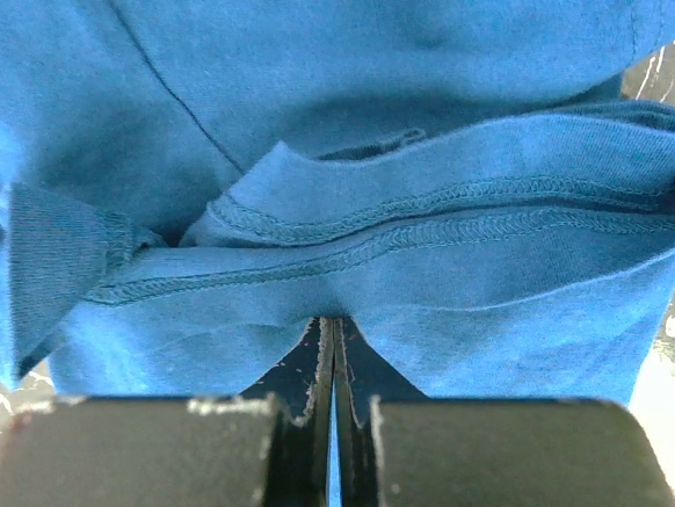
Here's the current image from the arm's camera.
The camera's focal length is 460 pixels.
[request] Estimate the real-world distance between point (x=357, y=236) and point (x=579, y=437). (in cm)
[reply] ~10.1 cm
[request] How far is it from point (x=594, y=121) over to point (x=37, y=7) (cm)?
[reply] ~14.7 cm
[request] Quick check: how far is point (x=596, y=207) from point (x=326, y=253) (cm)?
[reply] ~8.0 cm
[request] From the camera, how far is point (x=326, y=253) (cm)?
[reply] ~13.0 cm
[request] camera to point (x=357, y=236) distance pls
(in cm)
[reply] ~13.0 cm
